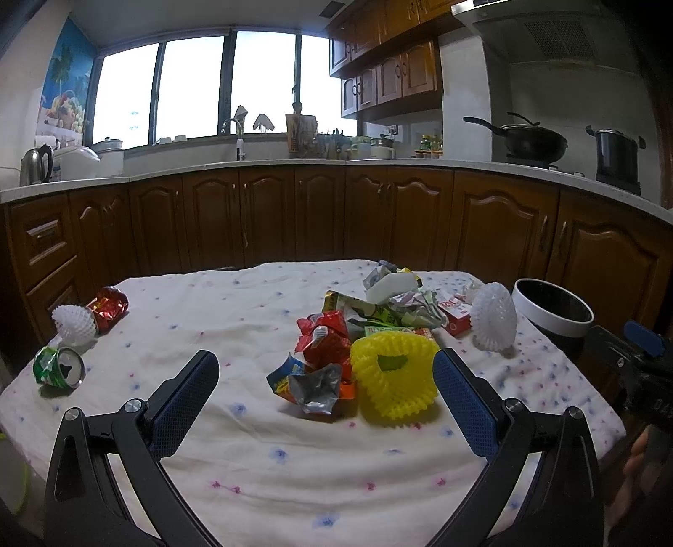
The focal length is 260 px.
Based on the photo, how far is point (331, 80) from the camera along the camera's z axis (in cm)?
201.5

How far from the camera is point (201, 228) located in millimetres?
1437

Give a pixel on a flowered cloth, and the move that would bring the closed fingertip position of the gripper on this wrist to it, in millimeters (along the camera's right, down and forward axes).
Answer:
[261,455], offset (-52, 114, 45)

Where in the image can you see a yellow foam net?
(393, 375)

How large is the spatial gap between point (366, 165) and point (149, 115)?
1907mm

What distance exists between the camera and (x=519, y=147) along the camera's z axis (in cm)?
74.1

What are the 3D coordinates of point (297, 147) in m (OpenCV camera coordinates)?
(-0.207, -1.005, 1.849)

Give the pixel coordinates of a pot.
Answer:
(616, 155)

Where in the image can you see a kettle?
(36,166)

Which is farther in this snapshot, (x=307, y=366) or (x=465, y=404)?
(x=307, y=366)

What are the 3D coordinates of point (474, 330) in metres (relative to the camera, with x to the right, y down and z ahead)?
(0.203, 0.073, 0.304)

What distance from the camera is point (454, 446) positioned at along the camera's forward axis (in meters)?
0.173

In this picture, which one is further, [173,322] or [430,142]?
[430,142]

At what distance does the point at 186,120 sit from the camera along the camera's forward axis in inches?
67.05

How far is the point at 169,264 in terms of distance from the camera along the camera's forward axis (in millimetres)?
1415

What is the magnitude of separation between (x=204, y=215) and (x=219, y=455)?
1496 millimetres

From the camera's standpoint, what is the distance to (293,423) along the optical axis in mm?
210

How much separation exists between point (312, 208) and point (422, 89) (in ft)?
3.519

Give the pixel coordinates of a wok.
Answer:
[528,139]

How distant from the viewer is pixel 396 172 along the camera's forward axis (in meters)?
1.223

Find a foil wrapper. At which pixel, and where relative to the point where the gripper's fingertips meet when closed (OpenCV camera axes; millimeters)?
[313,387], offset (-9, 69, 99)

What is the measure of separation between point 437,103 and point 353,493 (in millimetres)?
1912

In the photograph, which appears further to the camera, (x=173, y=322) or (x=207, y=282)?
(x=207, y=282)
